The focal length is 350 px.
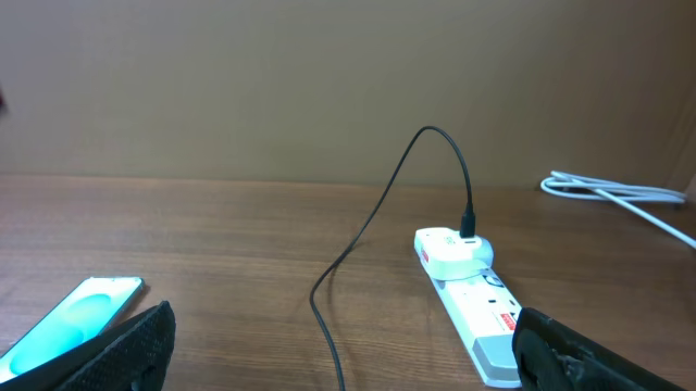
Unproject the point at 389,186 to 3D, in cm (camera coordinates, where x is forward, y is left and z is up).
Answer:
(61.1, -7.8, 1.4)

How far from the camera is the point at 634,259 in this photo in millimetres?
439

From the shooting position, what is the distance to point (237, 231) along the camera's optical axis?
491mm

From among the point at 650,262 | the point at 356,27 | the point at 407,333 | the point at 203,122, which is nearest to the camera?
the point at 407,333

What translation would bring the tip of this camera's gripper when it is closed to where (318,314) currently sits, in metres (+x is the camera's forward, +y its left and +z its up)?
(0.255, 0.026, -0.084)

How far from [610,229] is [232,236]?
0.54 meters

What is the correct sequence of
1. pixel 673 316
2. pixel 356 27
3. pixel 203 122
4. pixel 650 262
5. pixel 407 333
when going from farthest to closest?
pixel 203 122
pixel 356 27
pixel 650 262
pixel 673 316
pixel 407 333

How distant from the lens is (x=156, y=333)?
0.281 feet

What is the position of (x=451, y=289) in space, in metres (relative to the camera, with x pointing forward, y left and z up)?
(0.349, -0.106, -0.094)

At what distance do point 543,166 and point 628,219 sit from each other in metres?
0.15

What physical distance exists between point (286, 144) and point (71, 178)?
1.368 ft

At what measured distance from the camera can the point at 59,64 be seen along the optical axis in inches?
23.17

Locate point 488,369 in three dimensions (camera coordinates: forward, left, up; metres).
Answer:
(0.276, -0.113, -0.138)

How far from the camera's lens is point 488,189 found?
62.8 cm

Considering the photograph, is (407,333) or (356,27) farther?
(356,27)

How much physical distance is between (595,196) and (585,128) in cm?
11.4

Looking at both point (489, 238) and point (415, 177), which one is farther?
point (415, 177)

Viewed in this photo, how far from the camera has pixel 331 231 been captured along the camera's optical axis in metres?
0.49

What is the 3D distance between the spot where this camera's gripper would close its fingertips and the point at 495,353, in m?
0.24

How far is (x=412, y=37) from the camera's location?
21.37 inches

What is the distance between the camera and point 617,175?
0.62 m

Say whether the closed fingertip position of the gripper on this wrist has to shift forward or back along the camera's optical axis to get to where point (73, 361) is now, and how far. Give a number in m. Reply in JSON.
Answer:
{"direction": "back", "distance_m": 0.032}

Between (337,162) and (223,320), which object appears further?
(337,162)

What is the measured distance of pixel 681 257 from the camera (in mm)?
443

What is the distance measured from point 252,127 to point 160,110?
0.537ft

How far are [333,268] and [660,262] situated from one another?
0.41 m

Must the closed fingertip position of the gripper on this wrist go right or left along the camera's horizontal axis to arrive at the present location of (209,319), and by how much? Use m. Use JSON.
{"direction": "left", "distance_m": 0.131}
